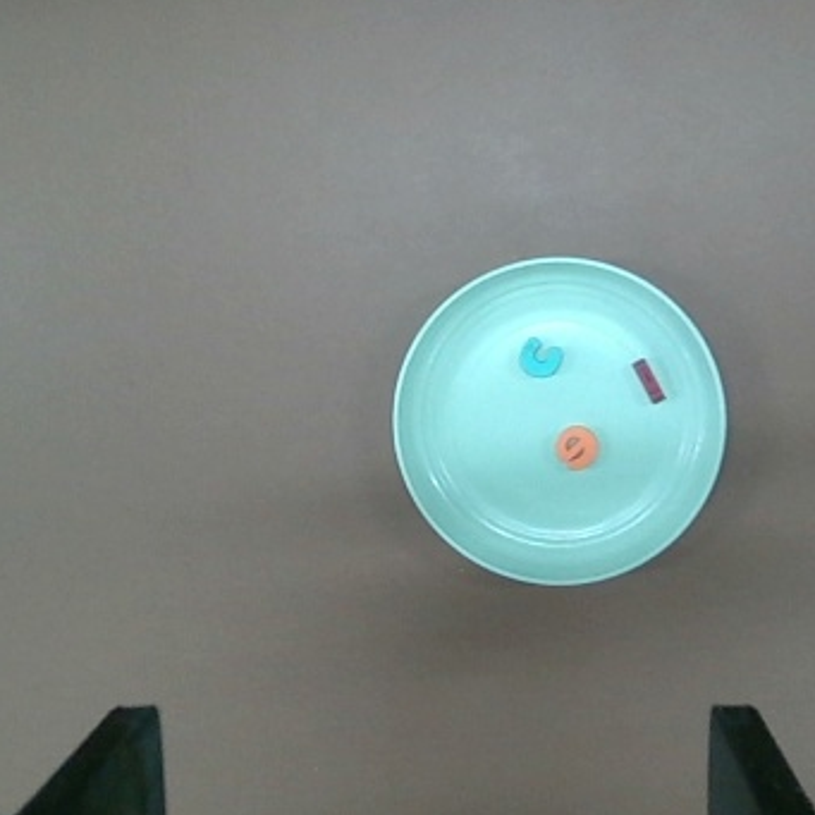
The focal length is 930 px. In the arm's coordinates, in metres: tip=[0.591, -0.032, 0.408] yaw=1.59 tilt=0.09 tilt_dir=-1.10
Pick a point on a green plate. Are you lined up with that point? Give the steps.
Green plate: at (519, 364)
Spot straight below the gripper: (535, 392)
Error right in the picture ~ -0.010 m
Error up in the picture ~ 0.017 m
Picture right, in the arm's axes = (cos(yaw), sin(yaw)) = (cos(1.59), sin(1.59)) = (-0.019, 1.000)
Picture up, in the arm's axes = (-sin(yaw), cos(yaw)) = (-1.000, -0.019)
Move = error right * picture right + error up * picture up = -0.010 * (-0.019, 1.000) + 0.017 * (-1.000, -0.019) = (-0.017, -0.010) m
Target = tip + move = (0.591, -0.032) + (-0.017, -0.010) = (0.574, -0.042) m
Distance to move = sqrt((-0.017)**2 + (-0.010)**2) = 0.01972 m
Lined up (within 0.02 m)? 0.01972 < 0.02, so yes
